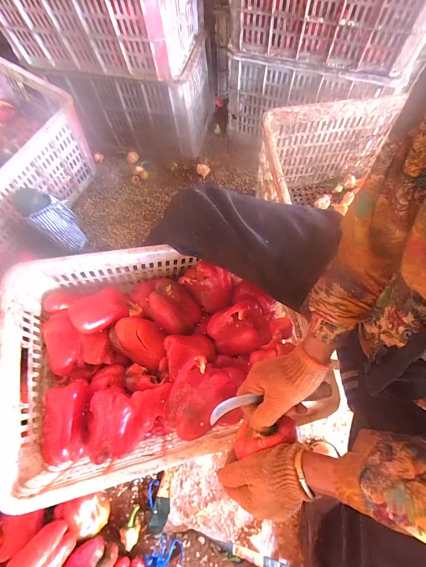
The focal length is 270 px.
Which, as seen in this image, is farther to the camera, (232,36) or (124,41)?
(232,36)

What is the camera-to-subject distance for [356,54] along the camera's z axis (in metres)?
0.674

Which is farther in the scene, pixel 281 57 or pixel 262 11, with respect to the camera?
pixel 281 57

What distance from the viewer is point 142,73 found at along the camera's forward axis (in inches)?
28.37

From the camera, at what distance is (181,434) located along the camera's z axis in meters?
0.432

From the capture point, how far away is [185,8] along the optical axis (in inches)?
26.95

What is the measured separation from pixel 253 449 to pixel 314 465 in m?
0.076

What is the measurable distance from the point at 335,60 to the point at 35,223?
90.0 centimetres

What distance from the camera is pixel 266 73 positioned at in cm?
77.6

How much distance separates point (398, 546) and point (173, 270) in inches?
20.04

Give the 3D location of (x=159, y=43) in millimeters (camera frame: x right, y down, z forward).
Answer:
(-131, -583, 643)

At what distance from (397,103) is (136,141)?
815 millimetres

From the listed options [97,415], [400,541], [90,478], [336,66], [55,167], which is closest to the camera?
[400,541]

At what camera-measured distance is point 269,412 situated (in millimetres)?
360

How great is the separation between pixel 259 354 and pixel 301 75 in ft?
2.502

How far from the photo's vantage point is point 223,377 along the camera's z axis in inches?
18.03

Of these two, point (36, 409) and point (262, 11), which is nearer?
point (36, 409)

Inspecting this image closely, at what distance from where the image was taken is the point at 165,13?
601mm

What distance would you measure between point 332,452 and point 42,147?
42.58 inches

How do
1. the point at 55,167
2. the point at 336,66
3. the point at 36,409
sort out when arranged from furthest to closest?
the point at 55,167
the point at 336,66
the point at 36,409

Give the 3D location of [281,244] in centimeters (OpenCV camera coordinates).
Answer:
(11.4, -6.5, 44.4)

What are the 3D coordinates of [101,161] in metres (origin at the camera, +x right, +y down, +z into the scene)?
(-0.433, -0.476, 1.035)

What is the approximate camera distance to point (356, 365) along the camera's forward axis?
0.450m
